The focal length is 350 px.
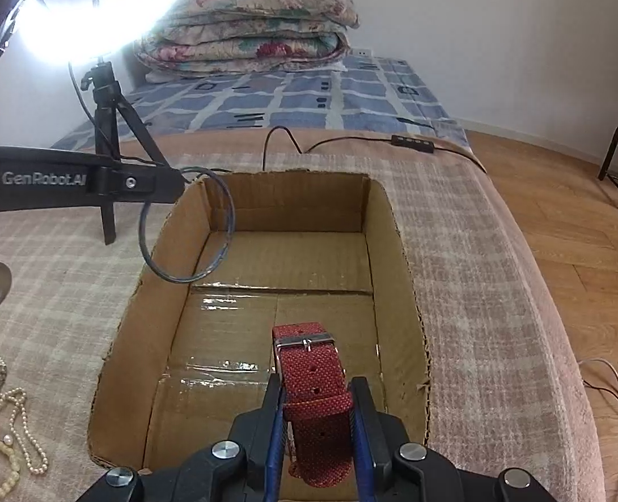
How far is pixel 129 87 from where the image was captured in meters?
1.05

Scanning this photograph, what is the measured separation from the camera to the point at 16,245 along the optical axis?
360mm

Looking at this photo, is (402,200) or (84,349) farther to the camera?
(402,200)

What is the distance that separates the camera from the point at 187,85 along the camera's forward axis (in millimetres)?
970

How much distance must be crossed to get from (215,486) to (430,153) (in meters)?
0.54

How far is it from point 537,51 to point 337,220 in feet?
5.47

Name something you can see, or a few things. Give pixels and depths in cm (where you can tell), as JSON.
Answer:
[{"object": "red woven watch strap", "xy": [313, 386], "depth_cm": 9.6}, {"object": "open cardboard box", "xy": [389, 238], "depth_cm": 25.6}, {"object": "bangle", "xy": [188, 227]}]

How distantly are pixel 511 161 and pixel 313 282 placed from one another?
1412mm

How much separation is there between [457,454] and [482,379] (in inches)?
2.46

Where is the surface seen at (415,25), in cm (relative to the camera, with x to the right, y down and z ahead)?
(46.3, -102.9, 127.5)

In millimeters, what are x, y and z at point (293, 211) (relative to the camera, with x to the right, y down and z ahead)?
(-14, -38, 330)

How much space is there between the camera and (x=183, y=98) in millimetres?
834

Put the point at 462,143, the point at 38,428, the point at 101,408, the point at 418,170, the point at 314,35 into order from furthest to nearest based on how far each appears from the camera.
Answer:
the point at 314,35 > the point at 462,143 > the point at 418,170 > the point at 38,428 > the point at 101,408

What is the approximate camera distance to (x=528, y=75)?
129.5cm

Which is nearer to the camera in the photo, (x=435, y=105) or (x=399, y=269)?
(x=399, y=269)

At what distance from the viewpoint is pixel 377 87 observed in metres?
0.91

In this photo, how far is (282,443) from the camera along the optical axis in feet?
0.26

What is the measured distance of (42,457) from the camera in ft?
0.55
